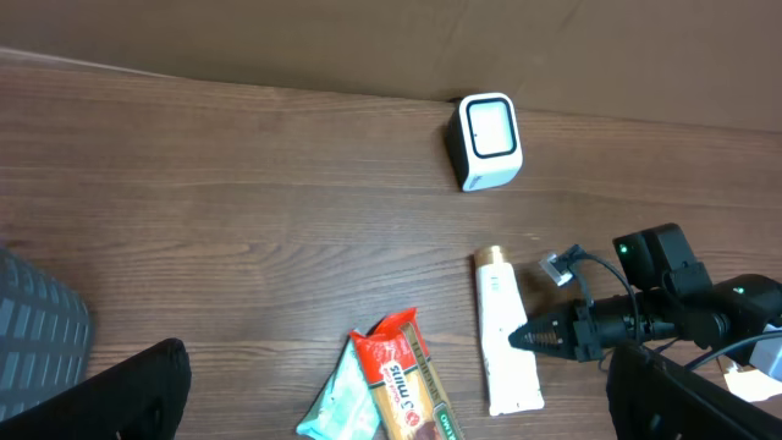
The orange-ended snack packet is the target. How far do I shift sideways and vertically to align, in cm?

Right 2 cm and down 32 cm.

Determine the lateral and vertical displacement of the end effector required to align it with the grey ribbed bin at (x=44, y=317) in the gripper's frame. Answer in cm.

Left 30 cm and down 15 cm.

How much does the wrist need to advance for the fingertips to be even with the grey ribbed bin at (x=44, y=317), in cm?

20 cm.

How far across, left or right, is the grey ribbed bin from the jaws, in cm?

Left 30 cm.

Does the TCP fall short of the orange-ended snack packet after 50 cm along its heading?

Nope.

